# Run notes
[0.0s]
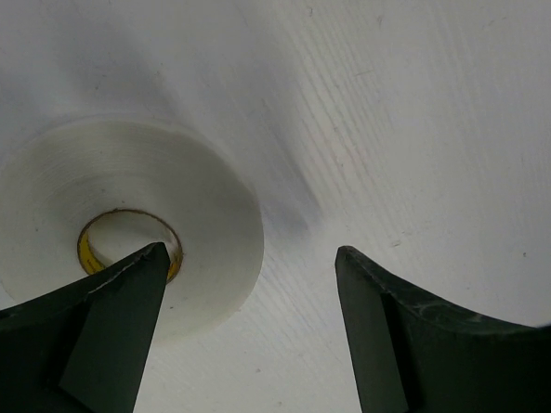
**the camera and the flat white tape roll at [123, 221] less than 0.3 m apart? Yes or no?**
yes

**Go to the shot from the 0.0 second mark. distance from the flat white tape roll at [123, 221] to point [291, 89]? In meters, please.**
0.086

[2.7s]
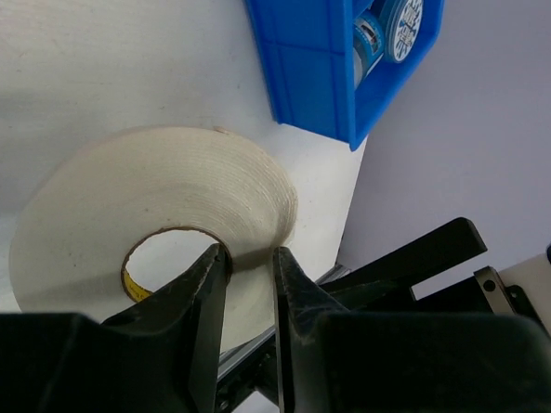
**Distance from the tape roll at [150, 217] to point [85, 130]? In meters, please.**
0.118

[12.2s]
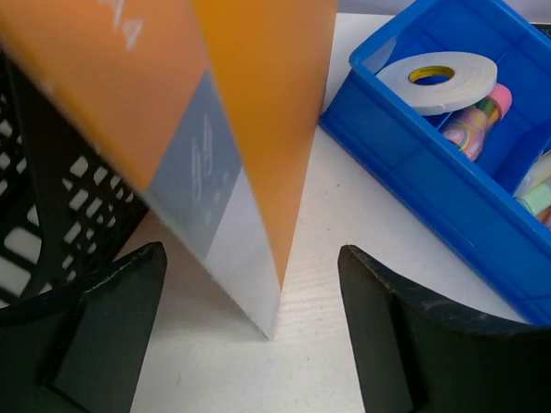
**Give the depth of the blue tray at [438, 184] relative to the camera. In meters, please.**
0.306

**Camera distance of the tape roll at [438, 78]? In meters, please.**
0.366

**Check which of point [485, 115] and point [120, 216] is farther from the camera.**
point [485, 115]

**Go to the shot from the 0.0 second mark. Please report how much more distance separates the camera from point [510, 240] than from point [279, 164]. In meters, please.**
0.039

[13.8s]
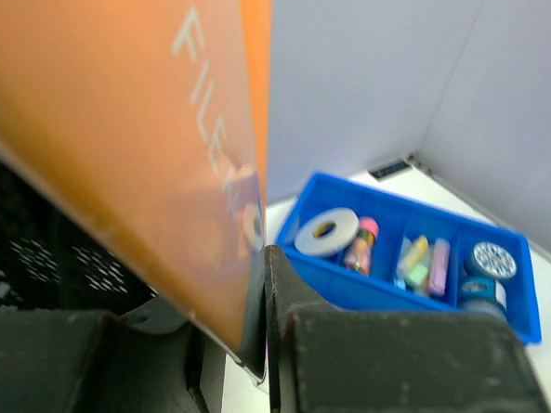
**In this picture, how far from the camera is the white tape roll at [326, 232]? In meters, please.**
0.602

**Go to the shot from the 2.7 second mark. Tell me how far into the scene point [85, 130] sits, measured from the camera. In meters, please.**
0.206

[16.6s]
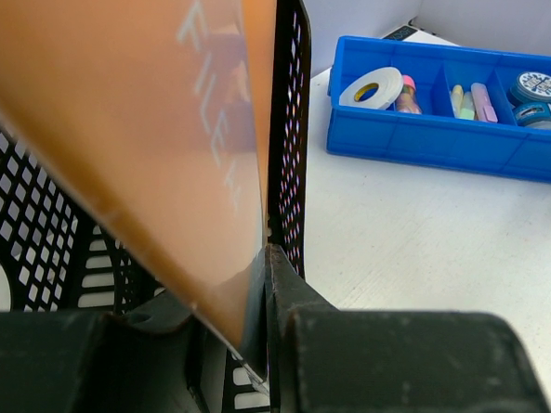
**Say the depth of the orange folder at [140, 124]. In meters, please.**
0.056

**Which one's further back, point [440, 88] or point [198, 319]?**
point [440, 88]

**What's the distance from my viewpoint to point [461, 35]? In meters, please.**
0.811

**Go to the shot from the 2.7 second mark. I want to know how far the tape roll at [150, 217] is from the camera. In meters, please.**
0.123

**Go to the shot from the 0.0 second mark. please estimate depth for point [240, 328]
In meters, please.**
0.186

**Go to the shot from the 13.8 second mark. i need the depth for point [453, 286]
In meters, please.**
0.521

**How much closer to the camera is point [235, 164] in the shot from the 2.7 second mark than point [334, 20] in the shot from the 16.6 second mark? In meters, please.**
0.504

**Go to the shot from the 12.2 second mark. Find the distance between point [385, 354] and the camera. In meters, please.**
0.093

